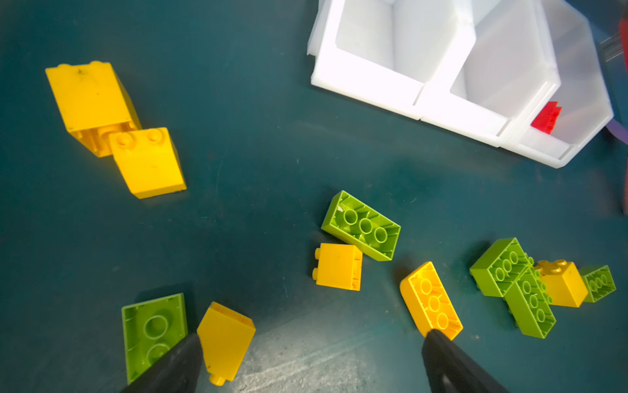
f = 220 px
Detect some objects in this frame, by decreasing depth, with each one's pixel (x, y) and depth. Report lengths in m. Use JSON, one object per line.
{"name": "red toy block", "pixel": [545, 121], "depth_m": 0.264}
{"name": "white plastic bin", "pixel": [382, 53], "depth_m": 0.262}
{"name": "white plastic bin", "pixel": [511, 72], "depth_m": 0.252}
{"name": "green toy block", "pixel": [527, 299], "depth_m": 0.240}
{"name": "green toy block", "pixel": [497, 270], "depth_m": 0.237}
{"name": "yellow toy block", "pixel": [429, 304], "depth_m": 0.194}
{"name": "green toy block", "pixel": [347, 218], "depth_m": 0.192}
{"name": "yellow toy block", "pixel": [339, 266], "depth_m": 0.170}
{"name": "yellow toy block", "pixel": [147, 160], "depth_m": 0.139}
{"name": "green toy block", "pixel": [151, 328], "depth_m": 0.137}
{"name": "yellow toy block", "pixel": [225, 335], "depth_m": 0.133}
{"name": "yellow toy block", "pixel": [93, 103], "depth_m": 0.131}

